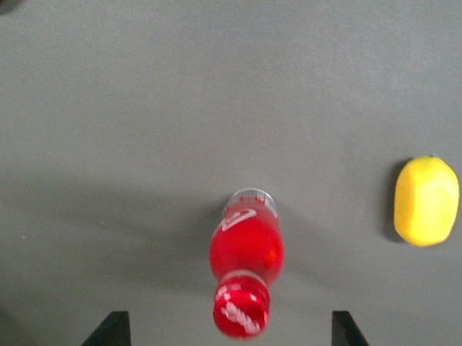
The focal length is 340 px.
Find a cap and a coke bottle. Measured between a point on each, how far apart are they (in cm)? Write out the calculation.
Cap: pixel (241, 308), depth ~ 16.1 cm
Coke bottle: pixel (247, 246), depth ~ 21.0 cm
Difference across the image ~ 2.3 cm
Depth difference = 21.0 - 16.1 = 4.9 cm
Total distance = sqrt(difference across the image**2 + depth difference**2) = sqrt(2.3**2 + 4.9**2) = 5.4 cm
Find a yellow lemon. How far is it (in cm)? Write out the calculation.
Pixel: (426, 192)
Edge pixels: (424, 246), (429, 155)
Apparent size = sqrt((429 - 424)**2 + (246 - 155)**2) = 91 px
Actual size ~ 8.2 cm
Depth = focal length * actual size / apparent size = 340 * 8.2 / 91 = 30.6 cm
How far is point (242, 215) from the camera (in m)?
0.245
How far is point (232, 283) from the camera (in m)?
0.168
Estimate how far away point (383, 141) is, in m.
0.322
